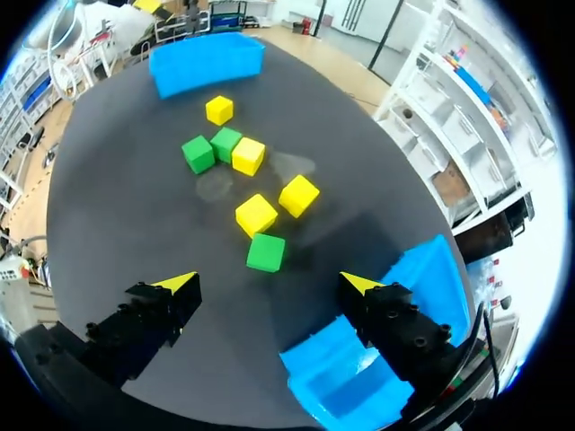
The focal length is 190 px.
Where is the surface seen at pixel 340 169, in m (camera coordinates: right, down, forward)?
(0.091, -0.058, 0.256)

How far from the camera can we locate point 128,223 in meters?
0.183

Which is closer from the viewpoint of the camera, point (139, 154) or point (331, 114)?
point (139, 154)

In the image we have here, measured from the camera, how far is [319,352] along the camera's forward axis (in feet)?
0.400

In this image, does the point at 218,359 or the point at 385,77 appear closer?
the point at 218,359

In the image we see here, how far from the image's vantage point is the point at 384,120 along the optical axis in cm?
121.2

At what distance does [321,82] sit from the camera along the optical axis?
35.7 centimetres

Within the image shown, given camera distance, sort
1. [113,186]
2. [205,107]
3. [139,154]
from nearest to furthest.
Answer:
1. [113,186]
2. [139,154]
3. [205,107]

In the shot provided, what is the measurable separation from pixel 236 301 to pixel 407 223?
0.850 feet

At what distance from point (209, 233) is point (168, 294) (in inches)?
5.12

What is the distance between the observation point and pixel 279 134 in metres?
0.267

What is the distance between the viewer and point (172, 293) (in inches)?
2.84

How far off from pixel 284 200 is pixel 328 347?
155 millimetres

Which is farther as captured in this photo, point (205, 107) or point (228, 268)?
point (205, 107)

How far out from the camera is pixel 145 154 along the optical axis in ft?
0.731

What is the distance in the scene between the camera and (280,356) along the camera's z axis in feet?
0.495

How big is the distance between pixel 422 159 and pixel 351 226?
132.0 centimetres

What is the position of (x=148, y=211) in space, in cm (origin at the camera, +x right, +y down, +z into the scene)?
(-15.4, 0.2, 19.4)

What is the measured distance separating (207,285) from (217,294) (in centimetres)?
1.4

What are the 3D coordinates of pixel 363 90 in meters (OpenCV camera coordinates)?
(1.003, -1.372, 1.694)

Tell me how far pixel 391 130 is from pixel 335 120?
4.163ft

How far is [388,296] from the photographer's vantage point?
68 millimetres

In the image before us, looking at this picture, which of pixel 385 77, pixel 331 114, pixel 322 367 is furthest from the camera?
pixel 385 77
